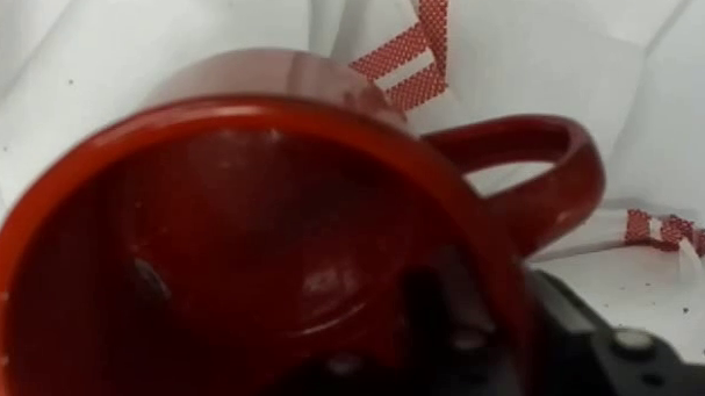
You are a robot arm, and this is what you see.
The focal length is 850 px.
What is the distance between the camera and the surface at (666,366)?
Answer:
125 mm.
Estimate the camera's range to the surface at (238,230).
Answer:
218 mm.
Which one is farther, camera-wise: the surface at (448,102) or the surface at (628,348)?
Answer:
The surface at (448,102).
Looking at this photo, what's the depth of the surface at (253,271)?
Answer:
219 mm.
